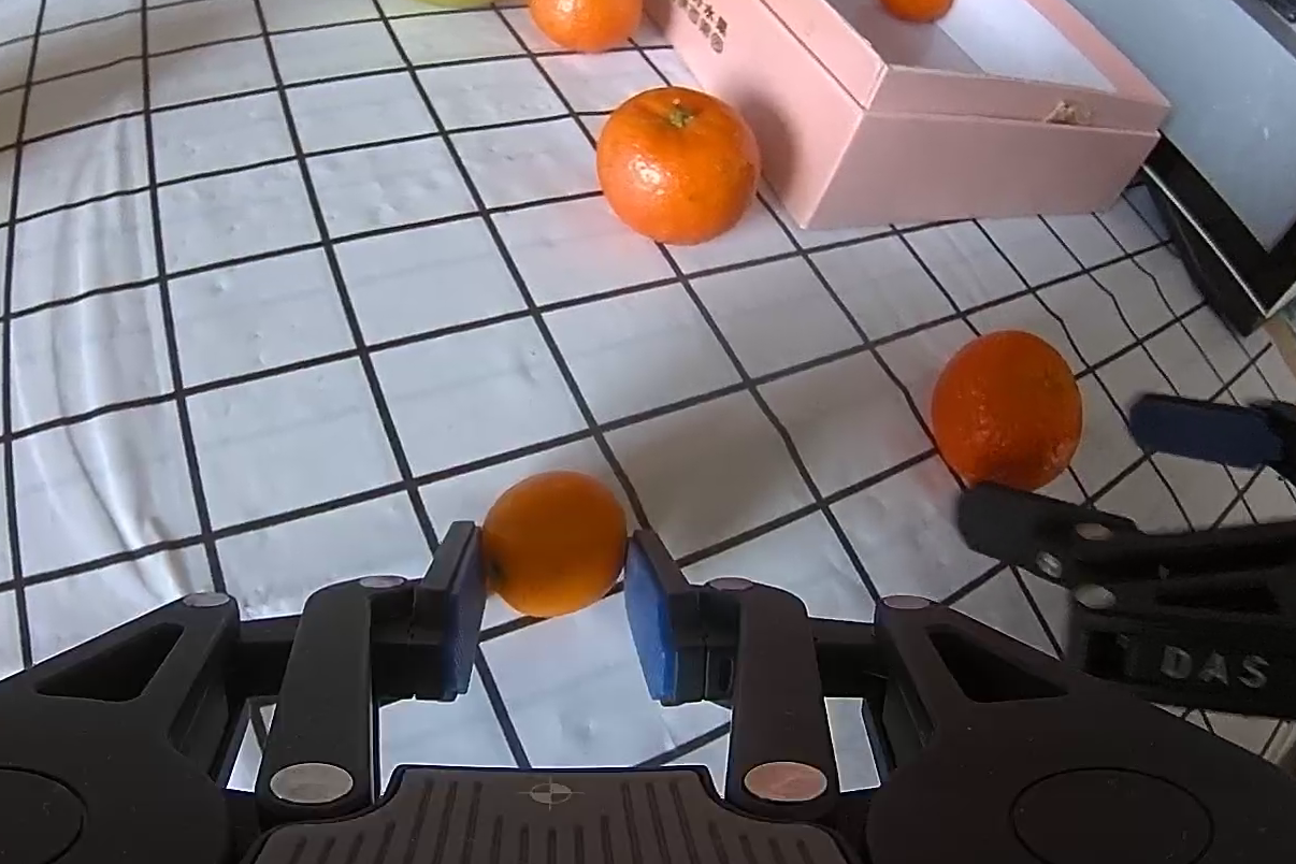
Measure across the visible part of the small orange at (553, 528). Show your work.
Physical span: about 2.6 cm
Edges: (544, 473), (567, 612)
Apparent span = sqrt((567 - 544)^2 + (612 - 473)^2) = 141 px
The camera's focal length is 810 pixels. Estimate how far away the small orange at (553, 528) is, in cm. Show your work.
Distance = focal length * physical span / apparent span = 810 * 2.6 / 141 = 14.9 cm
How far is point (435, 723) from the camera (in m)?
0.15
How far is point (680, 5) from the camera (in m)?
0.30
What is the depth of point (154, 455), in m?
0.17
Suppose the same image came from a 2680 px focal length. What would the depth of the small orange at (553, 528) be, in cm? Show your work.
Distance = focal length * physical span / apparent span = 2680 * 2.6 / 141 = 49.4 cm
